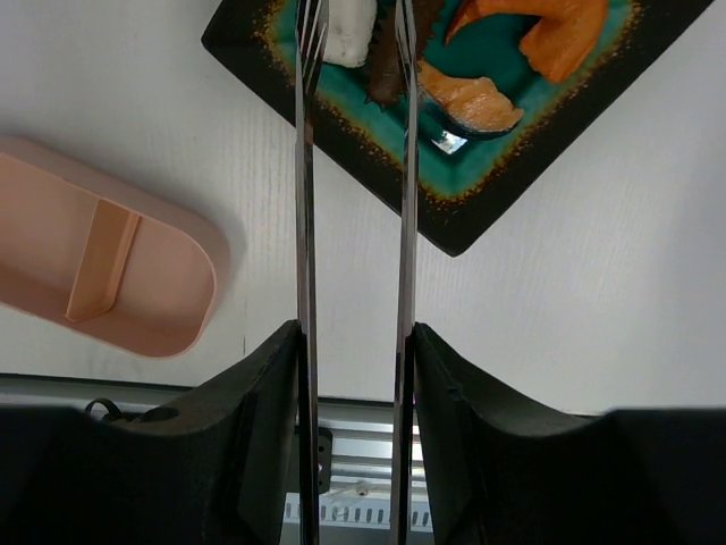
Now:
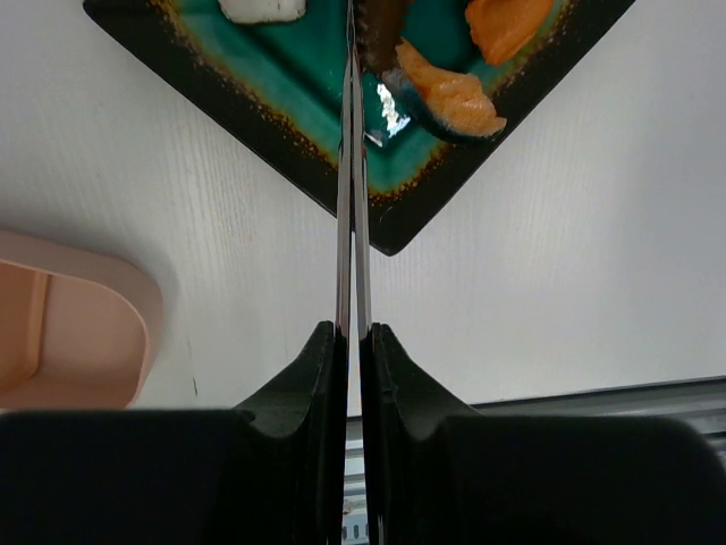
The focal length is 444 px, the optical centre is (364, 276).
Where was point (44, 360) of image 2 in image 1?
[120, 298]
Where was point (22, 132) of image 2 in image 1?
[140, 95]
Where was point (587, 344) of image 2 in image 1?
[619, 366]
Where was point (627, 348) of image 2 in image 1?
[661, 377]
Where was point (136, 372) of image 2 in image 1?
[195, 323]
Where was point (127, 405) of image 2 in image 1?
[185, 348]
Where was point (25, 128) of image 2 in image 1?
[143, 92]
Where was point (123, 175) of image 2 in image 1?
[215, 143]
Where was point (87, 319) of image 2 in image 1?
[162, 267]
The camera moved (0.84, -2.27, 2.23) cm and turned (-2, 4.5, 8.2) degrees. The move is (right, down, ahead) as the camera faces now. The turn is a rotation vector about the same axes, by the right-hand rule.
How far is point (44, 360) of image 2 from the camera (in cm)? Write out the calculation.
In image 1: (120, 298)
Lens distortion: small
With the camera's turn undone = (120, 298) rotated by (2, -4.5, -8.2) degrees = (78, 322)
Parallax in y = 322 - 360 = -38 px
Pixels from centre = 322 - 276 = 46 px
Depth = (focal length * move down - pixels from centre * move ahead) / parallax = (444 * (-2.27) - 46 * 2.23) / (-38) = (-1007.88 - 102.58) / (-38) = -1110.46 / (-38) = 29.2 cm
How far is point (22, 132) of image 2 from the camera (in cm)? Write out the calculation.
In image 1: (140, 95)
Lens distortion: small
With the camera's turn undone = (140, 95) rotated by (2, -4.5, -8.2) degrees = (64, 106)
Parallax in x = 64 - 22 = 42 px
Pixels from centre = 64 - 364 = -300 px
Depth = (focal length * move right - pixels from centre * move ahead) / parallax = (444 * 0.84 - (-300) * 2.23) / 42 = (372.96 - (-669)) / 42 = 1041.96 / 42 = 24.8 cm
